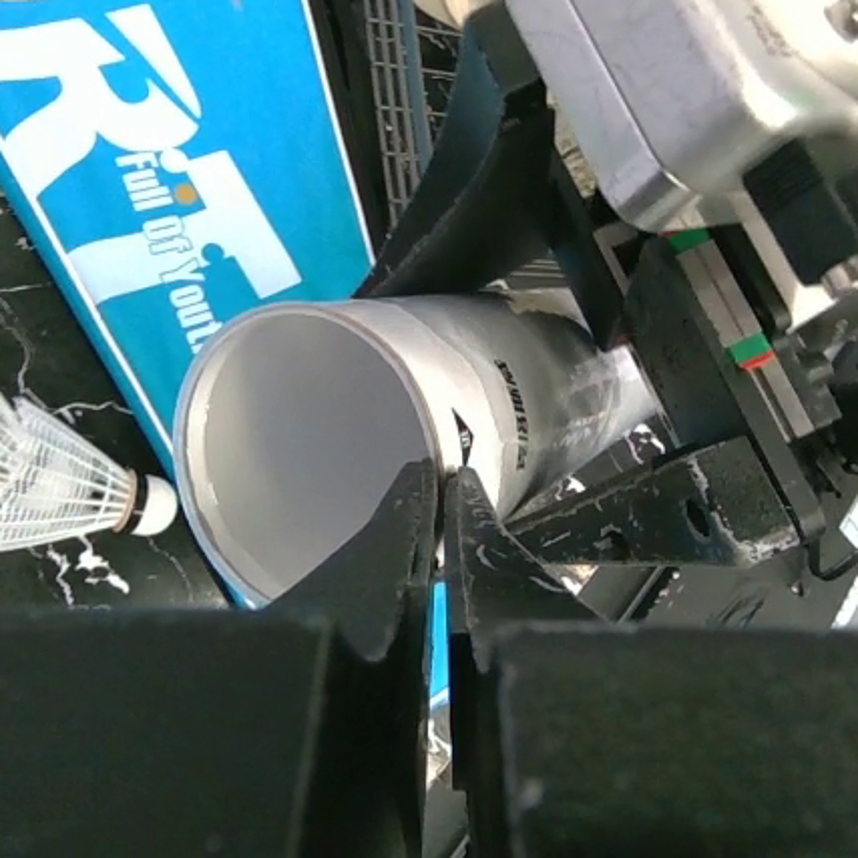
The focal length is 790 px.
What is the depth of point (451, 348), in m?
0.164
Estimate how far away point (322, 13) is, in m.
0.456
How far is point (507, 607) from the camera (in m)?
0.081
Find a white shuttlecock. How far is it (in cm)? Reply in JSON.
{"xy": [69, 491], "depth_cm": 32.7}
